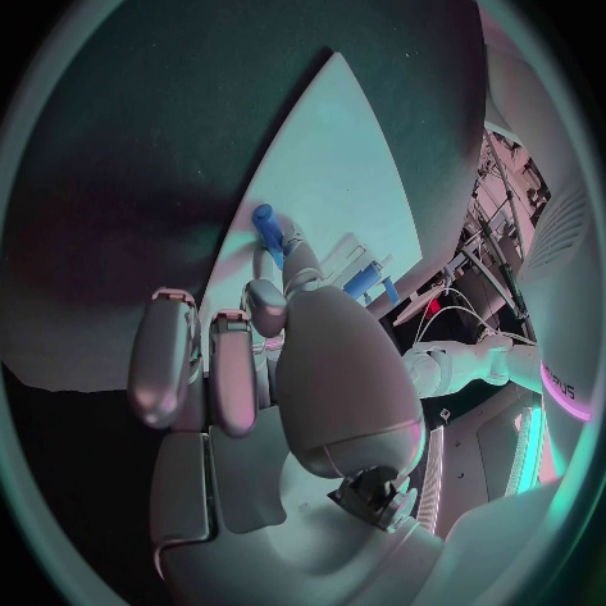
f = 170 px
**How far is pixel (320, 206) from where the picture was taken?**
Somewhere near 12.4 cm.

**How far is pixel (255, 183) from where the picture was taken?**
Somewhere near 9.0 cm.

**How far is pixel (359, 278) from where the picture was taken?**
Somewhere near 20.2 cm.

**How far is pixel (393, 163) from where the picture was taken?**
Somewhere near 11.6 cm.

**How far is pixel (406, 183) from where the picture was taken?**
Somewhere near 14.0 cm.

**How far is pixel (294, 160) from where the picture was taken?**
Somewhere near 8.9 cm.

